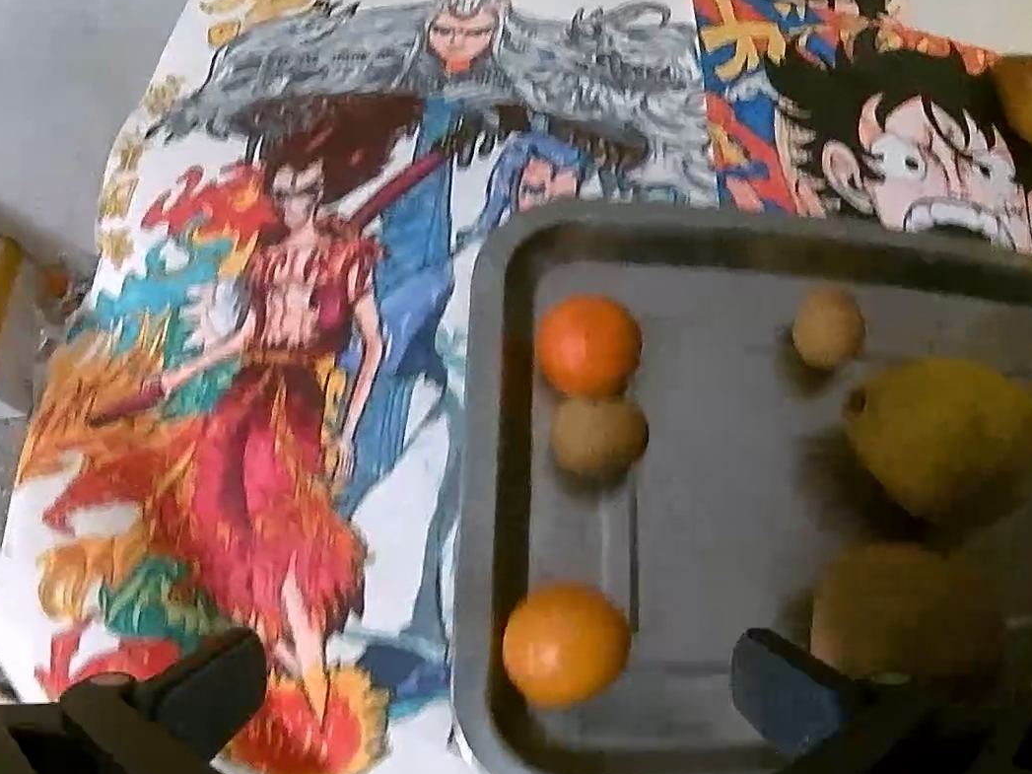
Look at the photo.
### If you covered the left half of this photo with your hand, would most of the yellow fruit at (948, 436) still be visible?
yes

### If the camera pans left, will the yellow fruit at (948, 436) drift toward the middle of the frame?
no

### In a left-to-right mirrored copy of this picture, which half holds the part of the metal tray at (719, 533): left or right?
left

